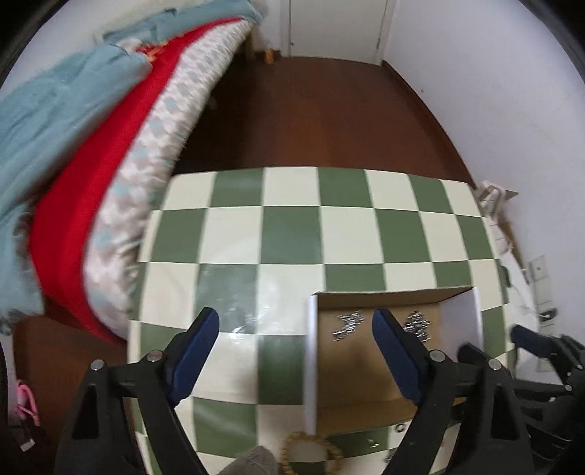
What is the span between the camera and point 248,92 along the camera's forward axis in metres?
1.16

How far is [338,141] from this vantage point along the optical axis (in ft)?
3.19

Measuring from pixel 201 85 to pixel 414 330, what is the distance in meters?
0.74

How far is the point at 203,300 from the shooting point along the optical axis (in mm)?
239

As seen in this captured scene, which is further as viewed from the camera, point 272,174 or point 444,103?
point 444,103

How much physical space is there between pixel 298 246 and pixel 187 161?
909mm

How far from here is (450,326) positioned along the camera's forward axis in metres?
0.21

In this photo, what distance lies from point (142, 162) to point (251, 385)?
400 millimetres

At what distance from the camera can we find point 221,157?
3.004ft

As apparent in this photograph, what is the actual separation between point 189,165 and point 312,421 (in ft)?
3.41

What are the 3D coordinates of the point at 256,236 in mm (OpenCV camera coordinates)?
(-47, -14, 273)

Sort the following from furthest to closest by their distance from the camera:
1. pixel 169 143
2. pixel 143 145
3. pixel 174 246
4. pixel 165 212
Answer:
pixel 169 143
pixel 143 145
pixel 165 212
pixel 174 246

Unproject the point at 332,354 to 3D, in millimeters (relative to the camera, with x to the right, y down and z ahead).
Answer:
(41, 114, 218)

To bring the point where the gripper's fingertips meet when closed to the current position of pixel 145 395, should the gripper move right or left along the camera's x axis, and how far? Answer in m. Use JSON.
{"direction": "left", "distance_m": 0.048}

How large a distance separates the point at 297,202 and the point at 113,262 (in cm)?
28.2

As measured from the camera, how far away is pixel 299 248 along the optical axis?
268 mm

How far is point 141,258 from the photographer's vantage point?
0.840 ft

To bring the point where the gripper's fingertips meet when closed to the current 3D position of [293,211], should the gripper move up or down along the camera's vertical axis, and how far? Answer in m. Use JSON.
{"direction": "up", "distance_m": 0.082}

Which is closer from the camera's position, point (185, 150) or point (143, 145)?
point (143, 145)

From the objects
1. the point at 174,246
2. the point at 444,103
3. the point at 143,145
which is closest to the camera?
the point at 174,246

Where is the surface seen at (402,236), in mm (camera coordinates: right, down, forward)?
(146, -16, 278)

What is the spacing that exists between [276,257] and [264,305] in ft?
0.19

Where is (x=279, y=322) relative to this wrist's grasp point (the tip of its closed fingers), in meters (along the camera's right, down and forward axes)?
(-0.015, 0.046, 0.103)

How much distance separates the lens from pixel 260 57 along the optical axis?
1.45m

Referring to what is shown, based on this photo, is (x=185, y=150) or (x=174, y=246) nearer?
(x=174, y=246)

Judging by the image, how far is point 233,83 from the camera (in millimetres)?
1231

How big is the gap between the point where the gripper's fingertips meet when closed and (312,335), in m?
0.05
